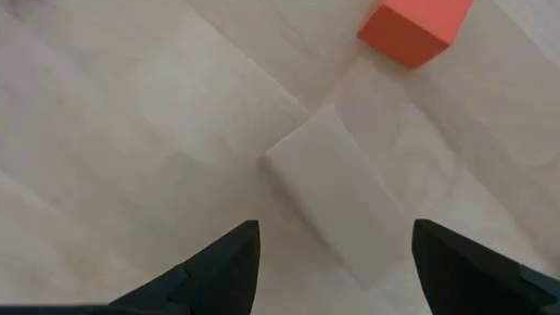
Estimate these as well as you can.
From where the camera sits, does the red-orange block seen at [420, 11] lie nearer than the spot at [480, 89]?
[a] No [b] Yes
b
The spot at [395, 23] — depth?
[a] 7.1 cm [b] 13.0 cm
b
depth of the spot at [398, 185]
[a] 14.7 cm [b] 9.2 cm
a
